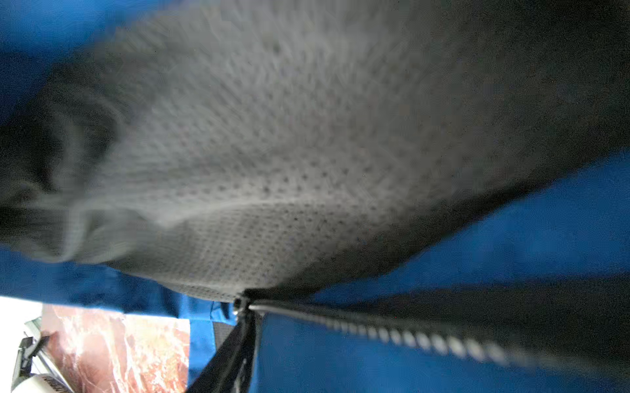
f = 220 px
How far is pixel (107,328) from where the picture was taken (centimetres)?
About 27.8 cm
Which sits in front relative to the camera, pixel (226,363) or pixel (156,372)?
Pixel (226,363)
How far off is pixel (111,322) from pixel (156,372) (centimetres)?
About 9.5 cm
